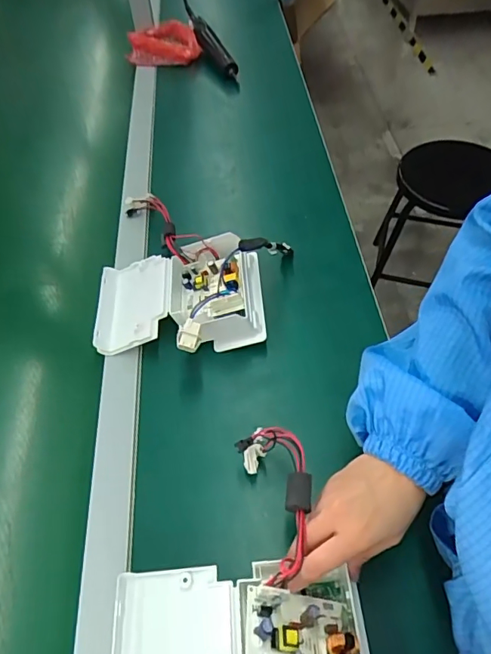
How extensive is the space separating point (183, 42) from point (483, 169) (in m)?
0.909

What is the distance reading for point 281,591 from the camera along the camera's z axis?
362 millimetres

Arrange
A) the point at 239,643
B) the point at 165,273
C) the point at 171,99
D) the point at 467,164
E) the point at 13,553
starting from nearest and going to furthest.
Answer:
the point at 239,643 → the point at 13,553 → the point at 165,273 → the point at 171,99 → the point at 467,164

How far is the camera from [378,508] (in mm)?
359

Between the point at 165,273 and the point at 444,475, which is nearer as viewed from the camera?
the point at 444,475

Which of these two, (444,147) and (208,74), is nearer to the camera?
(208,74)

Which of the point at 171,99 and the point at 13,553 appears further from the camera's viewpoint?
the point at 171,99

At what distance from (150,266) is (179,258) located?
41 millimetres

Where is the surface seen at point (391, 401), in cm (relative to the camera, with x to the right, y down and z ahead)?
(11.5, 5.9, 37.5)

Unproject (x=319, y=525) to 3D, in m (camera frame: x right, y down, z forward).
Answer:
(0.057, 0.154, 0.371)

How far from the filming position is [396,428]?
1.213 ft

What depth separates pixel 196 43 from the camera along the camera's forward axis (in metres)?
1.009

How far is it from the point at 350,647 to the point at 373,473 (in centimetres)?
12.2

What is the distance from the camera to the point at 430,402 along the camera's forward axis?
1.161ft

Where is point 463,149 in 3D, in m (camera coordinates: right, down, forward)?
(0.631, -0.513, 1.380)

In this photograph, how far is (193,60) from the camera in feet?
3.298

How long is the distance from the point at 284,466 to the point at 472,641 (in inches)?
8.10

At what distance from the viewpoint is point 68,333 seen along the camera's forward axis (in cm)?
156.7

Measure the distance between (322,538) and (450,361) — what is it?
0.170 m

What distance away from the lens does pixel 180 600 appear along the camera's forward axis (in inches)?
14.56

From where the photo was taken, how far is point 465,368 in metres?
0.368

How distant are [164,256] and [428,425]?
386 mm

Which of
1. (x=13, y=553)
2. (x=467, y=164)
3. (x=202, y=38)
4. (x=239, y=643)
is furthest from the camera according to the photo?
(x=467, y=164)
